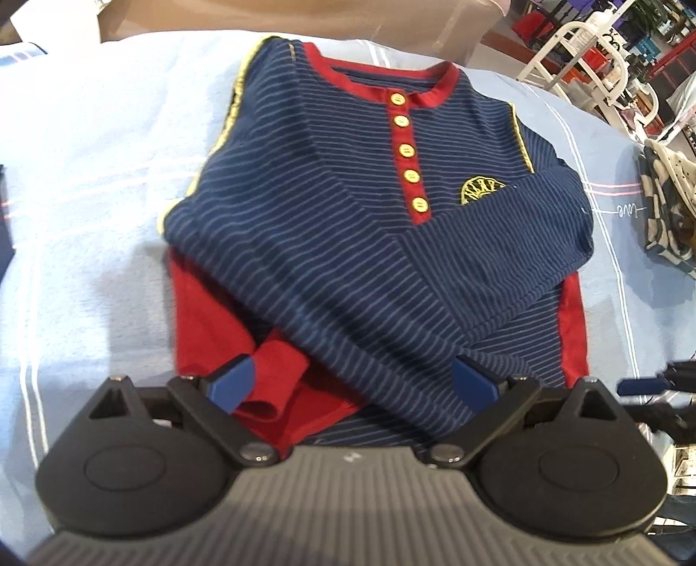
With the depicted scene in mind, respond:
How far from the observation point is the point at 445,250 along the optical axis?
23.9cm

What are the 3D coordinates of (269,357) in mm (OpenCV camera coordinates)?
(-42, 40, 171)

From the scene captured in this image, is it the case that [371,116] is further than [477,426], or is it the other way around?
[371,116]

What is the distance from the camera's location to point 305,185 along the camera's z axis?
206mm

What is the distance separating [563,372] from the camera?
0.835 ft

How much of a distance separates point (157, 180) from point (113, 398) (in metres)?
0.17

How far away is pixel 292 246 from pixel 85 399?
0.17 m

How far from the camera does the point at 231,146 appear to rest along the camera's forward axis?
19.4cm

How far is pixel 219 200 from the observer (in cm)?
17.6

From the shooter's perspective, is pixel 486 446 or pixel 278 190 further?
pixel 278 190

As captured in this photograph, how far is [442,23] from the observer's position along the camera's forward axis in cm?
72.5

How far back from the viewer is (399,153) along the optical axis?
0.25 metres

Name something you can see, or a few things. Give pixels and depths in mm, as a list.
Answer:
- pale blue blanket [87, 174]: 177 mm

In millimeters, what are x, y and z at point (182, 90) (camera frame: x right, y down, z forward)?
(-144, -169, 218)

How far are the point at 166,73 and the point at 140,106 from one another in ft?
0.16

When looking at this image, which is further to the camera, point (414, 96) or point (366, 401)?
point (414, 96)

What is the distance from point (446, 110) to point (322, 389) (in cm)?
28.6

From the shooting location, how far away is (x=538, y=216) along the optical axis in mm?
278
